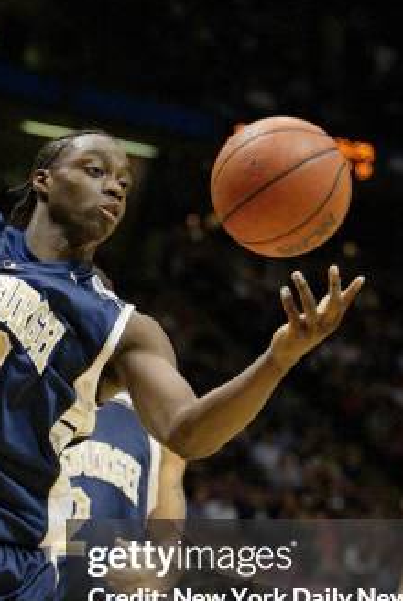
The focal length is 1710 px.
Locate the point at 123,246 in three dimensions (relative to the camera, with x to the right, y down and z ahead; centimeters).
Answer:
(-109, -76, 2405)

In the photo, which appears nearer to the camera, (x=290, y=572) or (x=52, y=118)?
(x=290, y=572)

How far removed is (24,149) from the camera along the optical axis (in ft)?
82.0

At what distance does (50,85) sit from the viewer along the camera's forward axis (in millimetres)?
22704

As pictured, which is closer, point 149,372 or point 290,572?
point 149,372

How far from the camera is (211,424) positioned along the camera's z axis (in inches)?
141

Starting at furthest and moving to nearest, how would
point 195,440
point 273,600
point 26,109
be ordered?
point 26,109, point 273,600, point 195,440

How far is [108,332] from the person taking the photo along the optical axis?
3.91 metres

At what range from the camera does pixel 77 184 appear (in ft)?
13.4

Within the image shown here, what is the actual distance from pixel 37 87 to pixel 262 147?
18.6 m

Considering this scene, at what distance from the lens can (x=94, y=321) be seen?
3901mm

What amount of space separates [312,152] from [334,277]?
2.76 feet

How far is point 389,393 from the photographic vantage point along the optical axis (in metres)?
23.2

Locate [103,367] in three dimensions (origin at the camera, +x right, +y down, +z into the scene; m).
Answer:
(-0.23, 0.15, 3.94)

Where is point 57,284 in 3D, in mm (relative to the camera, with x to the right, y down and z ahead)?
(-330, -36, 3917)

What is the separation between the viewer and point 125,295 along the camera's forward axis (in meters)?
21.8

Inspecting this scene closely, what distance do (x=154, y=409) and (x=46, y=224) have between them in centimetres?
61

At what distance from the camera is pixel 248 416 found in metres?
3.58

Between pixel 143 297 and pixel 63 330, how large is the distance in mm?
18022

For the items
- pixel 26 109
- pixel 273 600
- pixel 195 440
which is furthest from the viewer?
pixel 26 109

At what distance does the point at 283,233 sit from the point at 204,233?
19.5m

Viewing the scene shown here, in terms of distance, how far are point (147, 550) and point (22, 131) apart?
65.5ft

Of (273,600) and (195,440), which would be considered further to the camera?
(273,600)
